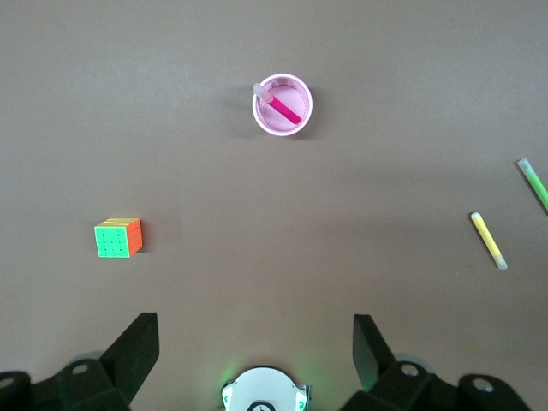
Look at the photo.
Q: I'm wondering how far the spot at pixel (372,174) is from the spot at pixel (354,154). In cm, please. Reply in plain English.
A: About 5cm, straight-line.
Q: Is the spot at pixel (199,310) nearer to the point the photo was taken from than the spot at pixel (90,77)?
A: no
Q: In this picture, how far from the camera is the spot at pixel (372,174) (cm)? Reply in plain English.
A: It's about 60cm away.
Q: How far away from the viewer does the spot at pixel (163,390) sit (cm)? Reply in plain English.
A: About 75cm from the camera.
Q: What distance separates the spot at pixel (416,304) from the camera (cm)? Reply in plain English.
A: It's 67cm away.
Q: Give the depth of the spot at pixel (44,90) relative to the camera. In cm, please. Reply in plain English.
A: 59cm.
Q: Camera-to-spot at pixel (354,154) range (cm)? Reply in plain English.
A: It's roughly 60cm from the lens.
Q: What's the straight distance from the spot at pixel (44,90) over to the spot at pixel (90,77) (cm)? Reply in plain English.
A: I'd say 9cm.
